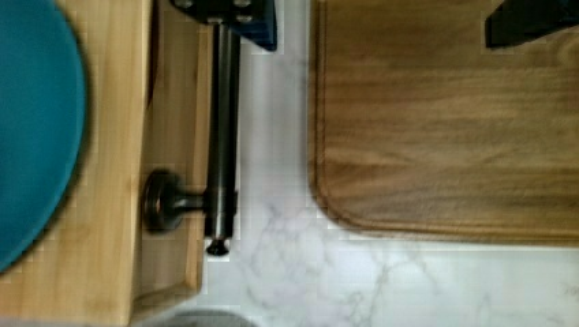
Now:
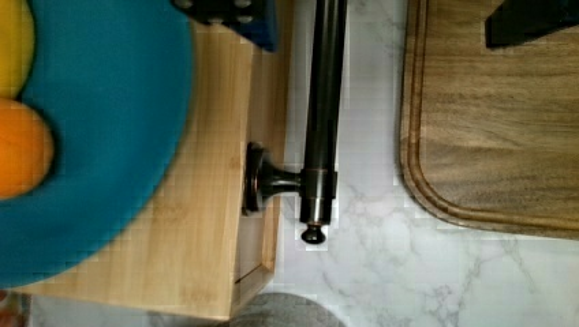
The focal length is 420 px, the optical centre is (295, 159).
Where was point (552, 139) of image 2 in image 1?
[439, 153]
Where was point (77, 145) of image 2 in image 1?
out of view
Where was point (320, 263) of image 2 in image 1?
[244, 279]
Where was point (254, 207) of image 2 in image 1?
[160, 228]
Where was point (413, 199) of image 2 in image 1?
[324, 214]
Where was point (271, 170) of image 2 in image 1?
[172, 192]
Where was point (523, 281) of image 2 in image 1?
[426, 285]
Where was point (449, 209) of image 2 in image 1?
[353, 221]
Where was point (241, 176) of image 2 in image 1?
[135, 197]
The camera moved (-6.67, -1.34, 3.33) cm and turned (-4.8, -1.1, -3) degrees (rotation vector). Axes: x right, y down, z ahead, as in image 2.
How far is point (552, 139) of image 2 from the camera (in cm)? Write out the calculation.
Match in image 1: (439, 153)
Lens distortion: small
Corrected for the turn = (439, 153) rotated by (4.8, 1.1, 3) degrees = (450, 125)
Disparity in x = 450 - 552 = -102 px
Pixels from centre = 450 - 295 = 155 px
Depth = (focal length × move right - pixels from centre × move ahead) / disparity = (420 × (-6.67) - 155 × 3.33) / (-102) = (-2801.4 - 516.15) / (-102) = -3317.55 / (-102) = 32.5 cm
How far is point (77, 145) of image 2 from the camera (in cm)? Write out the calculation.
Match in image 1: out of view, so can't triangulate
Estimated depth ≈ 25.9 cm
